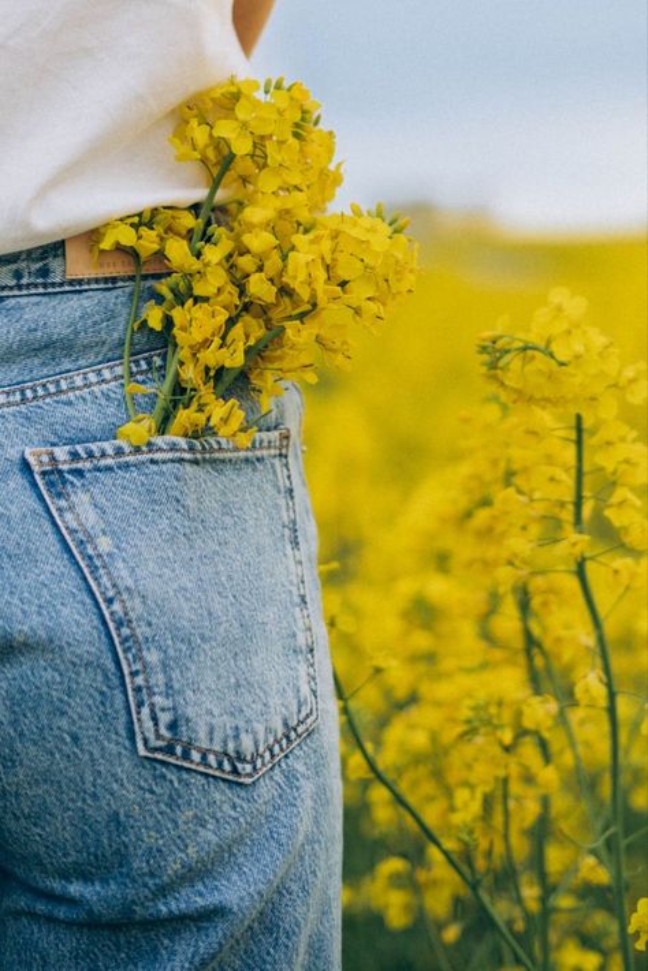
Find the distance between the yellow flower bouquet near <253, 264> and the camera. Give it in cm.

78.9 cm

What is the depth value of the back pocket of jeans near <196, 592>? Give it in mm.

735 mm

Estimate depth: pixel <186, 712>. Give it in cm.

72.5 cm

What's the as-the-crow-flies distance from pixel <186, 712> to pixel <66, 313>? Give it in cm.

19.2 cm

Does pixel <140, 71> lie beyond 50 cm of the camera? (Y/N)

Y

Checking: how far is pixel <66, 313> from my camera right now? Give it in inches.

29.5 in

